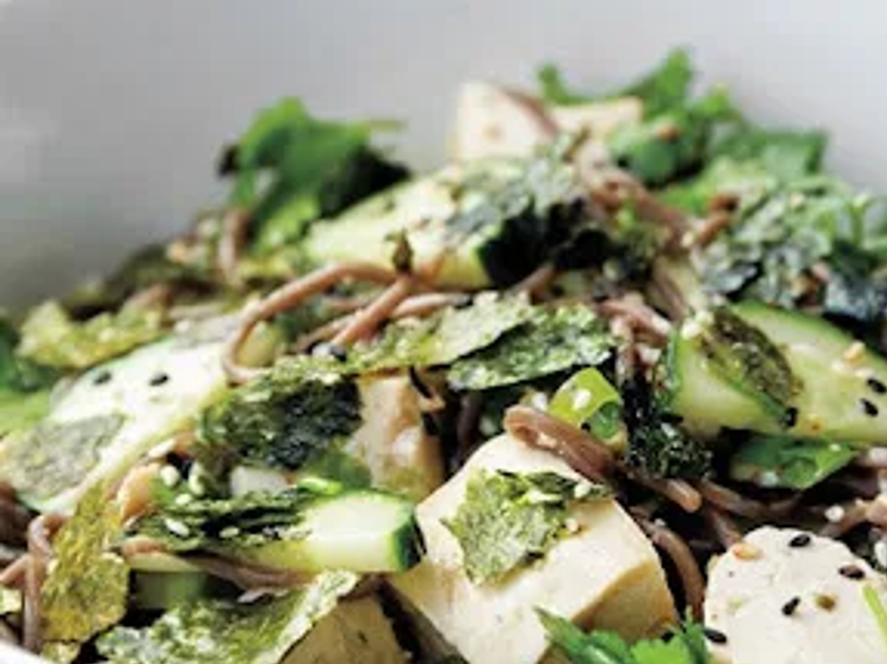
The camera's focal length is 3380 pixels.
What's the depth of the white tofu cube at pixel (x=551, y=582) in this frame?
0.418 m
